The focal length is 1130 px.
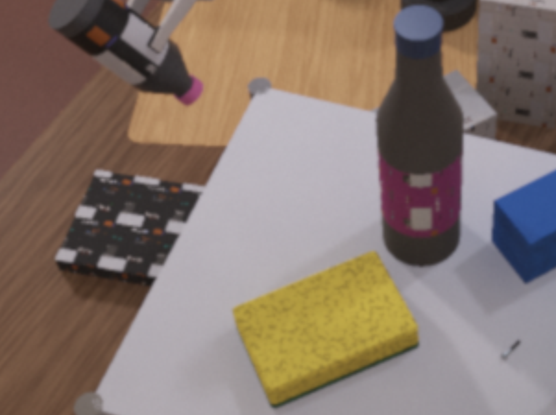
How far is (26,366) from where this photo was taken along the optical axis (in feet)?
3.528

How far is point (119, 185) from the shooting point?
1.162 m

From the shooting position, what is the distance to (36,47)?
2476mm

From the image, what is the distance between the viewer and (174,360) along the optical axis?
0.833 meters

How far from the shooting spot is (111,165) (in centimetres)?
120.6

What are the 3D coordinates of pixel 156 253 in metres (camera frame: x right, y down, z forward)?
(-0.118, 0.044, 1.108)

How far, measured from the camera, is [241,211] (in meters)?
0.904

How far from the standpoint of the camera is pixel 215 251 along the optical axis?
0.884 metres

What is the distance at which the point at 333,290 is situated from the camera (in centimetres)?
82.0

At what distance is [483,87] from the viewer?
3.781 ft
